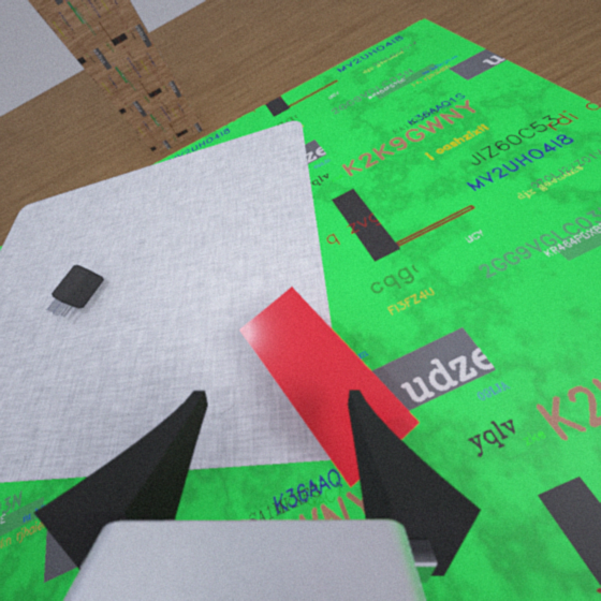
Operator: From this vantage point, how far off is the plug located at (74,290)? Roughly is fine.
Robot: It's about 29 cm away.
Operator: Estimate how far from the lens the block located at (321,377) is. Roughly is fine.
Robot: Estimated at 17 cm.
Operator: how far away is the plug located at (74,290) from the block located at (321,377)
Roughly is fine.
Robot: ~31 cm
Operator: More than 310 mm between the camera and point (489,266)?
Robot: Nope
